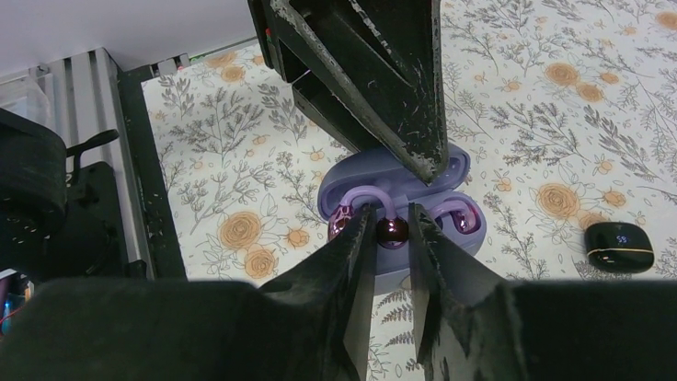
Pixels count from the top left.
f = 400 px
How far apart are the fingertips and the pale purple earbud at 391,232? In m, please. Tell me briefly.
=> Something like 0.007m.
What's the camera's distance to the pale purple charging case at 453,173? In m, please. Tell me briefly.
=> 0.158m.
I need to know whether the lit display at 621,241 is less than 0.6m from the hand's fingertips. Reply YES or NO.
=> YES
